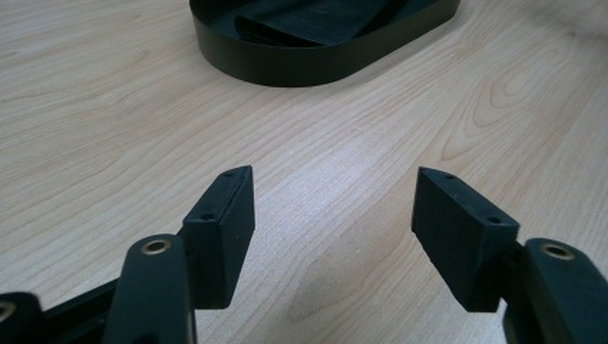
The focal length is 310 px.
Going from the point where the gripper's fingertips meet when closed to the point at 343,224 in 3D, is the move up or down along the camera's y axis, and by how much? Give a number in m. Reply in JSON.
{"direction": "down", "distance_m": 0.019}

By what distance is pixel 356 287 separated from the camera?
0.137 meters

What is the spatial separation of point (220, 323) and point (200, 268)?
6.8 cm

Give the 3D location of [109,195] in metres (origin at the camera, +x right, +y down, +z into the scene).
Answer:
(-0.101, 0.012, 0.160)

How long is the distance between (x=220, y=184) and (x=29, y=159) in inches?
6.14

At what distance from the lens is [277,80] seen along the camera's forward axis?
0.221 m

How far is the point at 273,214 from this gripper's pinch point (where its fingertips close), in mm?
53

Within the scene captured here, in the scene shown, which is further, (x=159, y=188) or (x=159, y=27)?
(x=159, y=27)

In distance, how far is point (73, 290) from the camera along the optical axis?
0.129 m

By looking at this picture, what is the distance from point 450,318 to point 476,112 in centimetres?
15.0

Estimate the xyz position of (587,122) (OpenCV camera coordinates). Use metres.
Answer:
(0.200, -0.035, 0.218)

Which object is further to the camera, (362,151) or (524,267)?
(362,151)

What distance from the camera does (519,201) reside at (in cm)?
17.1

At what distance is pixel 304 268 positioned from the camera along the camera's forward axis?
0.462 ft

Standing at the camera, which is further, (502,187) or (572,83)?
(572,83)

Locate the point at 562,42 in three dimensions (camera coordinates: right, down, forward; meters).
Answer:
(0.245, -0.123, 0.293)

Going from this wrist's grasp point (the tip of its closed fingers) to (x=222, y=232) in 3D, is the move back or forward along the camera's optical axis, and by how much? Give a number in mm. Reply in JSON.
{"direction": "back", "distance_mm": 44}

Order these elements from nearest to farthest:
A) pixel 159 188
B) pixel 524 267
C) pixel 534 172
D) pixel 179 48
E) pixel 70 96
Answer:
pixel 524 267
pixel 159 188
pixel 534 172
pixel 70 96
pixel 179 48

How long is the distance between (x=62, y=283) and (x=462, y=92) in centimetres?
26.7

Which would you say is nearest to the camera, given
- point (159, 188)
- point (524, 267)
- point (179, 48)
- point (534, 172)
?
point (524, 267)

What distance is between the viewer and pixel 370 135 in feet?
0.651

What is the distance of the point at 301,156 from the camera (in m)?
0.184

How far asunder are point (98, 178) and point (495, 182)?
0.222m

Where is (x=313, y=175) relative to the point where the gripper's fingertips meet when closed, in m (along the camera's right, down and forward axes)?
(-0.005, -0.006, 0.062)

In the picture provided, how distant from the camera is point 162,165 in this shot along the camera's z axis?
17.5 cm

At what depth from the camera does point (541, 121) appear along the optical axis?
0.217 m

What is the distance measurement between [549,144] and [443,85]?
8.1cm
